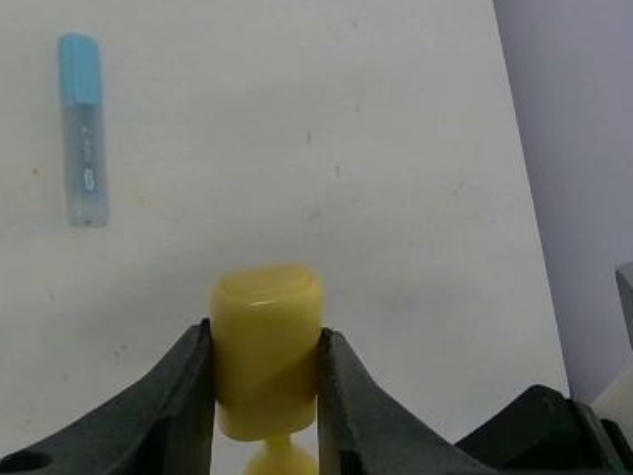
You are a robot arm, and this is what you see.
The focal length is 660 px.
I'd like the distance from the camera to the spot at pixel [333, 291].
52.3 centimeters.
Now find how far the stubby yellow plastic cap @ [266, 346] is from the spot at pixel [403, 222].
45.9 centimeters.
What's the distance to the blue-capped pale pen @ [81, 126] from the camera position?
39.8 centimeters.
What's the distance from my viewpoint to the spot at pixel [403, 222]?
58.3 centimeters.
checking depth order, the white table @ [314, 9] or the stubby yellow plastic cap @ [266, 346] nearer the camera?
The stubby yellow plastic cap.
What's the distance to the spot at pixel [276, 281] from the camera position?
13.4 centimeters.
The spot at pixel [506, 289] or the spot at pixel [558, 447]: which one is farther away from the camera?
The spot at pixel [506, 289].
